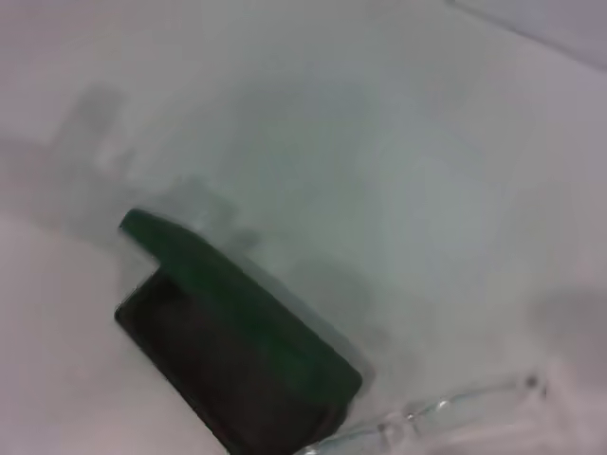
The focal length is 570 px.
Estimate the camera's range to the spot at pixel (91, 14). Measure in centimetres. Round it.
Maybe 55 cm.
Locate the case with one point.
(236, 351)
